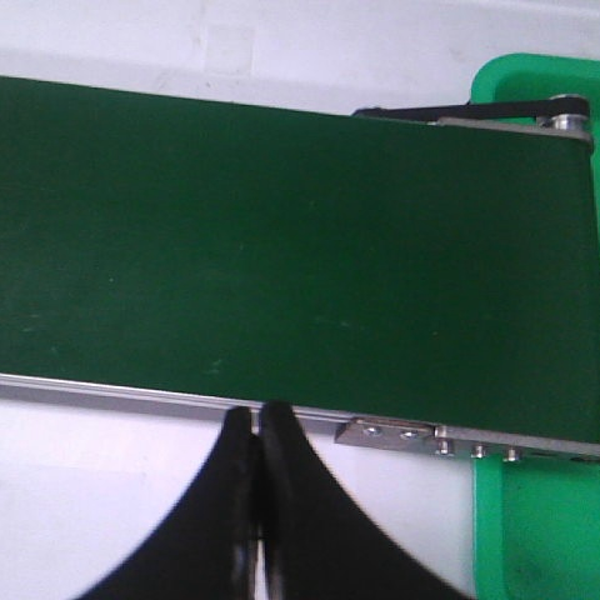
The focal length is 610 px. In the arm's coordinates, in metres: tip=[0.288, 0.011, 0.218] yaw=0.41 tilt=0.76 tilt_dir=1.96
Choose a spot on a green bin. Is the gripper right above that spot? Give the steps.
Green bin: pixel (559, 526)
Spot straight below the gripper: (264, 501)
Offset right in the image: about 0.147 m
Offset up in the image: about -0.010 m
Image right, in the arm's axes = (cos(yaw), sin(yaw)) = (cos(0.41), sin(0.41)) = (0.917, 0.399)
Image up, in the arm's axes = (-sin(yaw), cos(yaw)) = (-0.399, 0.917)
Move = offset right * image right + offset up * image up = 0.147 * (0.917, 0.399) + (-0.010) * (-0.399, 0.917) = (0.139, 0.049) m
New position = tip + move = (0.288, 0.011) + (0.139, 0.049) = (0.427, 0.060) m
Length of the move = sqrt(0.139^2 + 0.049^2) = 0.147 m
Lined up (within 0.02 m)? 0.147 >= 0.02, so no
